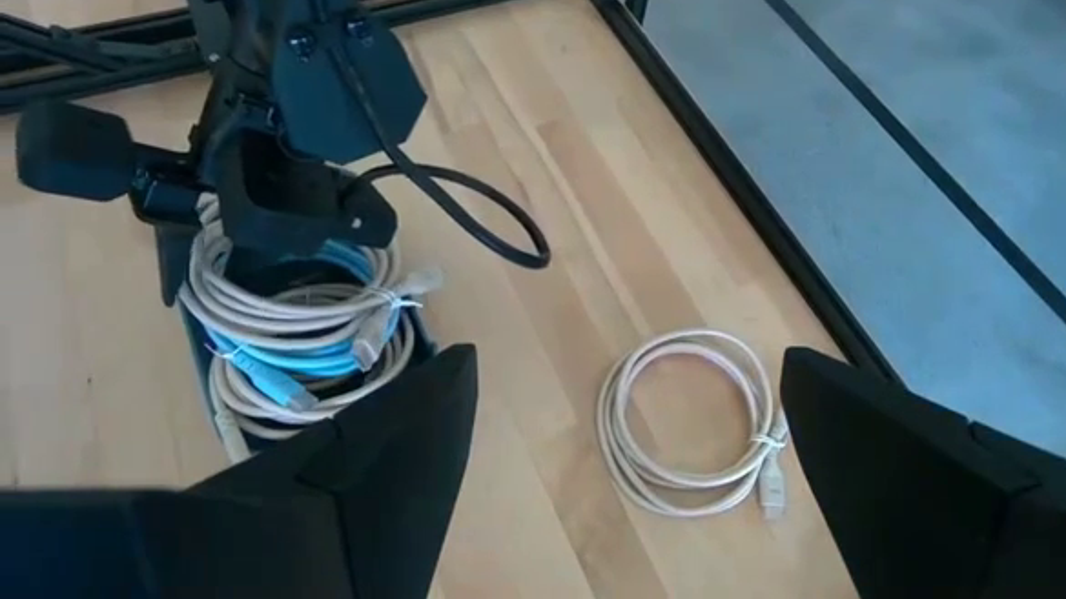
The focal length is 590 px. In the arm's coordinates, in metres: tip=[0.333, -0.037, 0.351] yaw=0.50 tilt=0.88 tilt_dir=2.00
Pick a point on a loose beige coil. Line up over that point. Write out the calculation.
Loose beige coil: at (698, 419)
Going straight down, the gripper lands at: (550, 543)
Gap right in the image ≈ 0.119 m
Gap up in the image ≈ 0.095 m
Image right, in the arm's axes = (cos(yaw), sin(yaw)) = (cos(0.50), sin(0.50)) = (0.878, 0.479)
Image up, in the arm's axes = (-sin(yaw), cos(yaw)) = (-0.479, 0.878)
Move = gap right · image right + gap up · image up = 0.119 · (0.878, 0.479) + 0.095 · (-0.479, 0.878) = (0.059, 0.140) m
Goal = tip + move = (0.333, -0.037) + (0.059, 0.140) = (0.392, 0.103) m
Length of the move = √(0.059² + 0.140²) = 0.152 m
Already lined up (within 0.02 m)? 0.152 ≥ 0.02, so no
